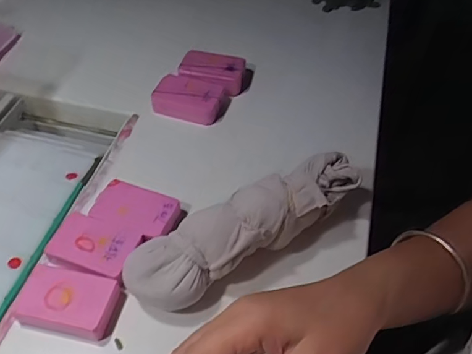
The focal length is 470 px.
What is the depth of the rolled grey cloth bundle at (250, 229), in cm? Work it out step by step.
Endpoints: (133, 295), (348, 161)
True span ~ 20.5 cm
Span in the image = sqrt((348 - 133)**2 + (295 - 161)**2) = 253 px
Distance = focal length * true span / span in the image = 470 * 20.5 / 253 = 38.1 cm
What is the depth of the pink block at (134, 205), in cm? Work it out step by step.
Endpoints: (98, 195), (175, 223)
True span ~ 7.2 cm
Span in the image = sqrt((175 - 98)**2 + (223 - 195)**2) = 82 px
Distance = focal length * true span / span in the image = 470 * 7.2 / 82 = 41.3 cm
